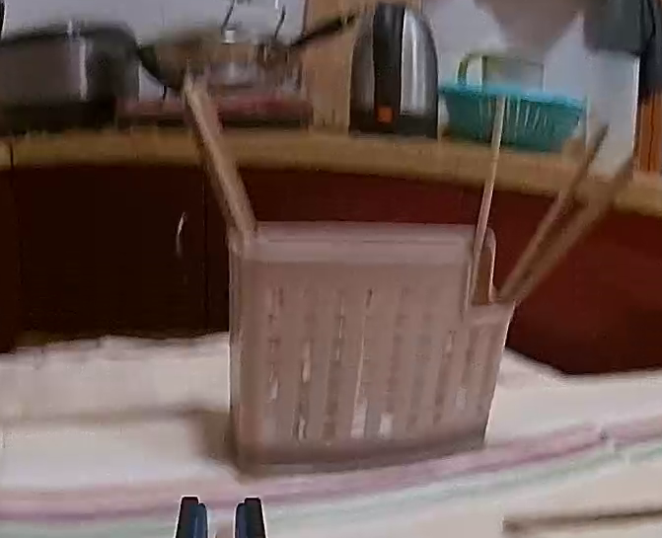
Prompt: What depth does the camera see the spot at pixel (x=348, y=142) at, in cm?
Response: ~78.5 cm

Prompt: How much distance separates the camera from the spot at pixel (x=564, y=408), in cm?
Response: ~48.4 cm

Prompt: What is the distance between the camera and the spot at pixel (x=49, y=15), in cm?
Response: ~141.1 cm

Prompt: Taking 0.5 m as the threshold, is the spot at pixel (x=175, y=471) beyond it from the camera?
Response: no

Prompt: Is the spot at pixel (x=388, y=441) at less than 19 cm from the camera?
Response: no

